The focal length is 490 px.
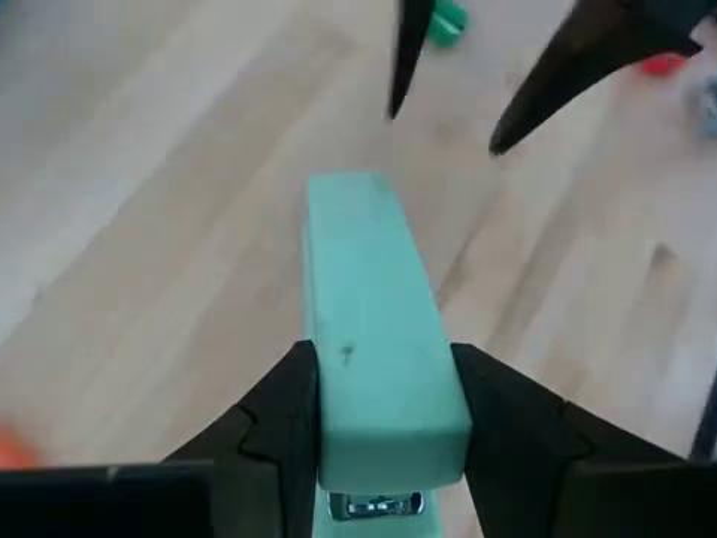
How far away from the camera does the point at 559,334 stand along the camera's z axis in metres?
0.347

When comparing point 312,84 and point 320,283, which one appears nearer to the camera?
point 320,283

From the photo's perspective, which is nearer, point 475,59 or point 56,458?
point 56,458

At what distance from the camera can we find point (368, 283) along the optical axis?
0.115 metres

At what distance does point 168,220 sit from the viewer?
0.902 feet

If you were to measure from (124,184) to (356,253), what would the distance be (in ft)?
0.665

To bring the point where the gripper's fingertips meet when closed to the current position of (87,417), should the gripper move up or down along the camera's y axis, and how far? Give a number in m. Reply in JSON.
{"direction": "down", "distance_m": 0.057}

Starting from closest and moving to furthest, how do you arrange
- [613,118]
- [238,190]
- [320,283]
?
[320,283] < [238,190] < [613,118]

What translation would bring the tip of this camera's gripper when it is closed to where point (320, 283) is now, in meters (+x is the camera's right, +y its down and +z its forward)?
(-0.014, -0.017, 0.004)

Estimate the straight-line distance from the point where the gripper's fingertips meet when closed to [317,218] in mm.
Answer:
48

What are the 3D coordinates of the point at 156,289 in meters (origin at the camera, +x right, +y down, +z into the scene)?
(-0.113, 0.011, 0.265)

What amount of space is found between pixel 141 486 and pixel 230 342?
246 millimetres

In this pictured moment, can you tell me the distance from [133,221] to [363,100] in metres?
0.171

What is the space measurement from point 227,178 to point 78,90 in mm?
98

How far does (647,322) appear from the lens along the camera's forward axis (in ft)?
1.233

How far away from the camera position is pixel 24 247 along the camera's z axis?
247 millimetres

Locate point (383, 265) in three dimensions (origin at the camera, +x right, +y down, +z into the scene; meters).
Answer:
(0.006, -0.001, 0.121)

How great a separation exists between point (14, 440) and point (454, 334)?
25.4 cm

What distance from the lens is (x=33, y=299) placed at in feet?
0.800

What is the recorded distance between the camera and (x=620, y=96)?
1.364 feet

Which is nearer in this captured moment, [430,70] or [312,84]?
[312,84]

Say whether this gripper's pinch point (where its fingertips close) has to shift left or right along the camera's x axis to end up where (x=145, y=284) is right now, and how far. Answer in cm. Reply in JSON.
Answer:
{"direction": "left", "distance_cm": 12.4}

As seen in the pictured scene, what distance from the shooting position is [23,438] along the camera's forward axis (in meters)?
0.230

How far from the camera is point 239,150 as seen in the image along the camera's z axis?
0.298 meters

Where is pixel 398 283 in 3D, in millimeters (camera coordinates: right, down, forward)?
(9, 3, 116)

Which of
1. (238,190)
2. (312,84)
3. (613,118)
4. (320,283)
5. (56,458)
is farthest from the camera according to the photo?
(613,118)

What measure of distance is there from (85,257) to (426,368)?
230 mm
